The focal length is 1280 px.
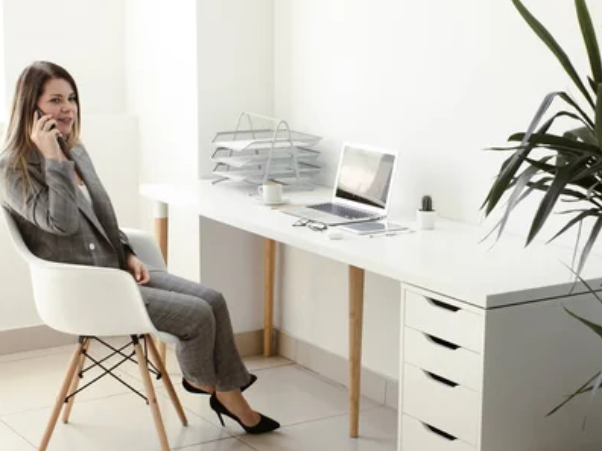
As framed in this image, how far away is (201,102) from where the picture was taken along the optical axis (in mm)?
4735

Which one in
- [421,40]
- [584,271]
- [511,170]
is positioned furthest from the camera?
[421,40]

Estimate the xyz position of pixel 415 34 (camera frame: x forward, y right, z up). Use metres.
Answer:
(4.11, 0.37, 0.61)

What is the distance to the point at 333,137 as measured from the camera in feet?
15.1

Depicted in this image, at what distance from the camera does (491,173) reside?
3.85m

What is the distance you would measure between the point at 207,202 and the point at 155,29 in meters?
0.99

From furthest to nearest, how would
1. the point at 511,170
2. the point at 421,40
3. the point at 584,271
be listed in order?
the point at 421,40 > the point at 584,271 > the point at 511,170

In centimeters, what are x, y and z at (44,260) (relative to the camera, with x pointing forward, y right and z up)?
(374, -75, -10)

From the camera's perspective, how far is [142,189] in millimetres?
4586

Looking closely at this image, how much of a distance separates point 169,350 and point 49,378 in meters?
0.51

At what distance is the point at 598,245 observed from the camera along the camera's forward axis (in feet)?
11.5

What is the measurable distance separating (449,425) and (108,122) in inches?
94.0

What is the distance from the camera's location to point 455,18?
155 inches

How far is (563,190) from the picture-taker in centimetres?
276

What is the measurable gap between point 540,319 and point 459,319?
0.20 meters

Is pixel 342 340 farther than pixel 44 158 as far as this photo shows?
Yes

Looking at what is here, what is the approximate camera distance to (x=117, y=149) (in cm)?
515

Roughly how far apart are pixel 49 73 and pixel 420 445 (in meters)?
1.54

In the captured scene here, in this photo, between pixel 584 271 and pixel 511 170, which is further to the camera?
pixel 584 271

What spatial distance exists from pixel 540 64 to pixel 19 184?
1.53 m

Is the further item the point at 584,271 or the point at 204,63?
the point at 204,63

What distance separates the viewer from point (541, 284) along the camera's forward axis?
3164mm

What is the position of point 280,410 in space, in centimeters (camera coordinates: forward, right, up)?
(433, -7, -63)
